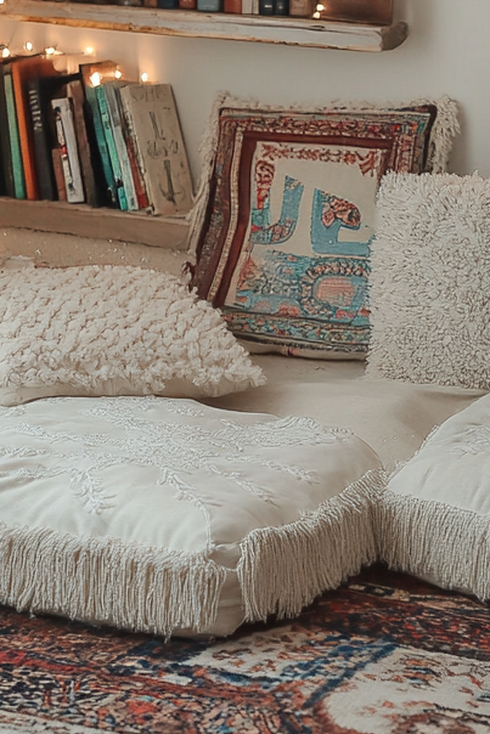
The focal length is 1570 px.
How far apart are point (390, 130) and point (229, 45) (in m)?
0.44

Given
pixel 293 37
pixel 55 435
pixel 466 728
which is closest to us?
pixel 466 728

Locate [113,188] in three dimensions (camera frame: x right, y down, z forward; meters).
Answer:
(-0.29, -0.39, 3.40)

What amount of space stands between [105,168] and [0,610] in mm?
1377

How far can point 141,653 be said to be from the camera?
7.00 ft

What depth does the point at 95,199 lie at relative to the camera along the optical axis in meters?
3.41

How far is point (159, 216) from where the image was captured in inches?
132

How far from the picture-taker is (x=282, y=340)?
10.4 feet

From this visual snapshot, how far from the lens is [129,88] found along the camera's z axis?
11.0 feet

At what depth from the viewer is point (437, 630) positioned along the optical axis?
2231mm

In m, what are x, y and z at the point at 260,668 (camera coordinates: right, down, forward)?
(0.02, 0.39, 2.09)

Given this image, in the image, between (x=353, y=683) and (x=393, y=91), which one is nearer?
(x=353, y=683)

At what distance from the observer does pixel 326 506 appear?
7.57 ft

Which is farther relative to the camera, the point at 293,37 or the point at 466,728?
the point at 293,37

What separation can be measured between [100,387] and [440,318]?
2.14ft

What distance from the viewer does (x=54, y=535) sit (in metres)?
2.21

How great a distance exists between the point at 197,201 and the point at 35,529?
1.24 meters

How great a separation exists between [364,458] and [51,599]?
1.82 feet

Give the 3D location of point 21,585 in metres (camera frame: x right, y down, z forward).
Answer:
(-0.31, 0.30, 2.22)

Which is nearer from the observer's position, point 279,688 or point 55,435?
point 279,688

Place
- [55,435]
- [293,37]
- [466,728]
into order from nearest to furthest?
[466,728]
[55,435]
[293,37]

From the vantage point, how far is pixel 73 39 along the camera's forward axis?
11.6ft

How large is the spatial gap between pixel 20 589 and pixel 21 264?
48.6 inches
